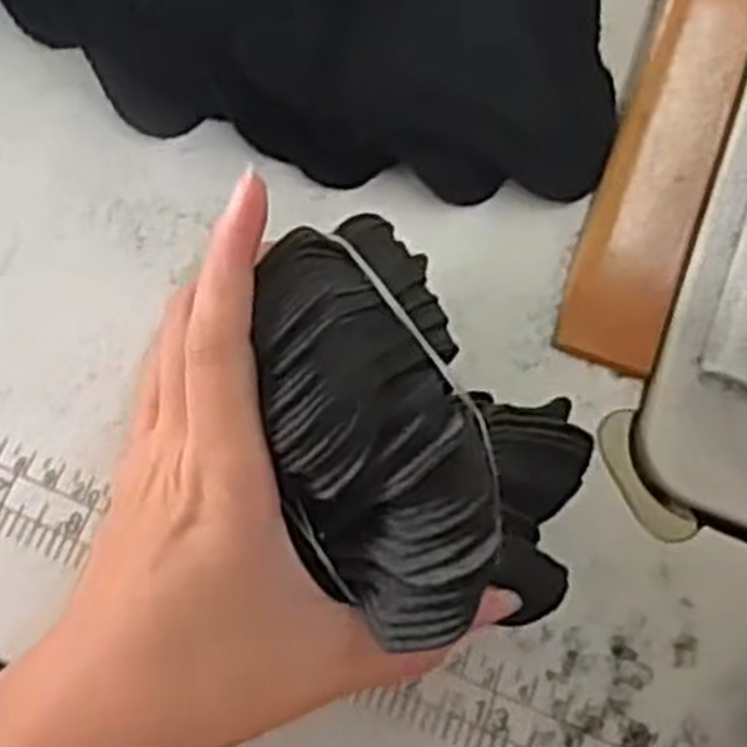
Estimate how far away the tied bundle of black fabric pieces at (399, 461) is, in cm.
27.2
